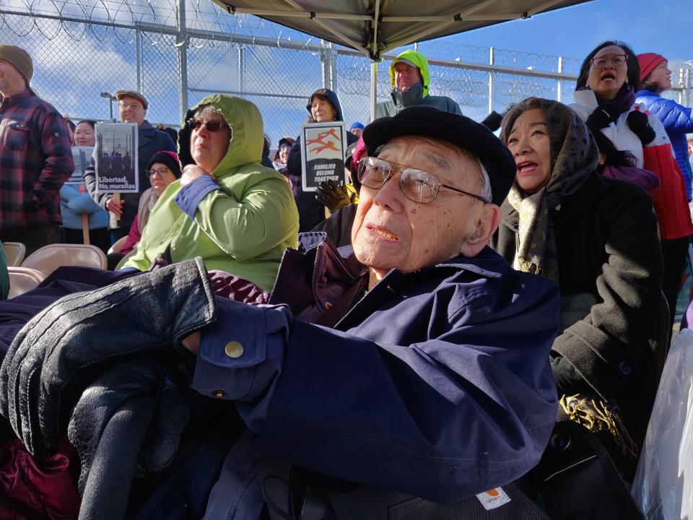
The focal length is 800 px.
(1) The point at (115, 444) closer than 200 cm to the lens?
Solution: Yes.
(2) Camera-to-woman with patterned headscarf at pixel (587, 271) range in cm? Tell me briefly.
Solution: 167.6 cm or so.
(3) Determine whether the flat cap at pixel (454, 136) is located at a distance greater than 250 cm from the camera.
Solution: No.
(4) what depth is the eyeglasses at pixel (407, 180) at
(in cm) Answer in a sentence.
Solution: That's 125.0 cm.
